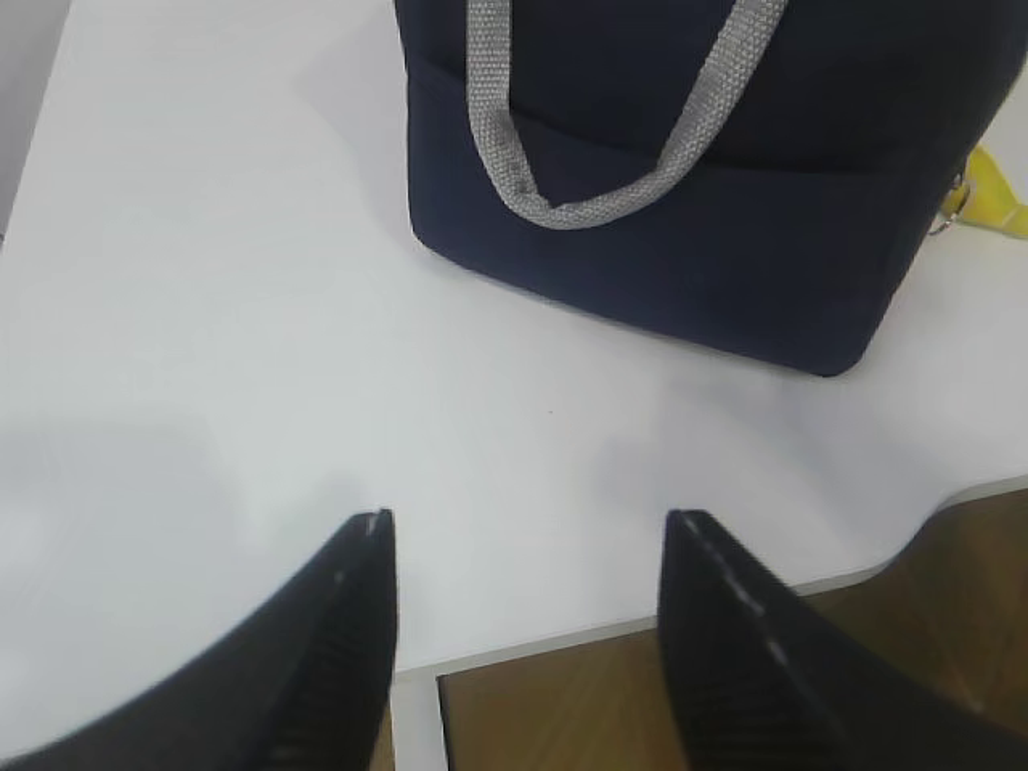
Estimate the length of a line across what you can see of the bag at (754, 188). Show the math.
Physical size ≈ 21.3 cm
Opposite edges: (408, 188), (950, 188)
Size in pixels = 950 - 408 = 542 px
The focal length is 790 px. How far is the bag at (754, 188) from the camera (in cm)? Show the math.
Depth = focal length × physical size / size in pixels = 790 × 21.3 / 542 = 31.0 cm
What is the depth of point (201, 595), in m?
0.285
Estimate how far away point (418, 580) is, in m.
0.289
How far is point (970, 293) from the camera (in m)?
0.381
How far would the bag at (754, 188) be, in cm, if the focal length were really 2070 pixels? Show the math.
Depth = focal length × physical size / size in pixels = 2070 × 21.3 / 542 = 81.3 cm
